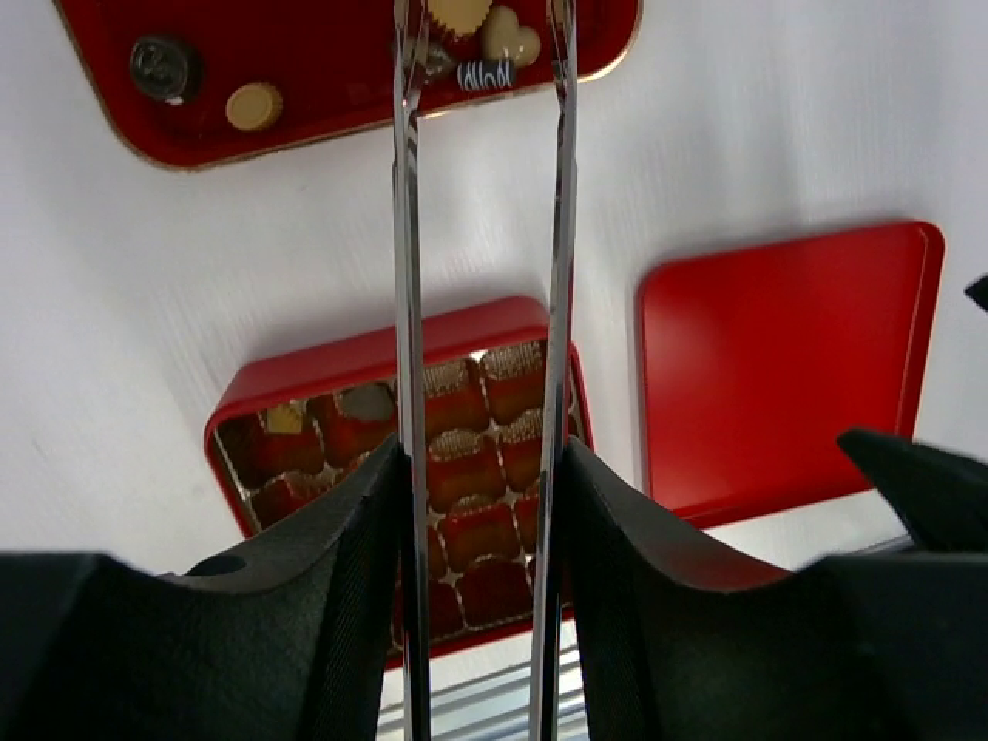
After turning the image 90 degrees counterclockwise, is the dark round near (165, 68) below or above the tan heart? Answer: below
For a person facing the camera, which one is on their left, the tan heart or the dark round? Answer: the tan heart
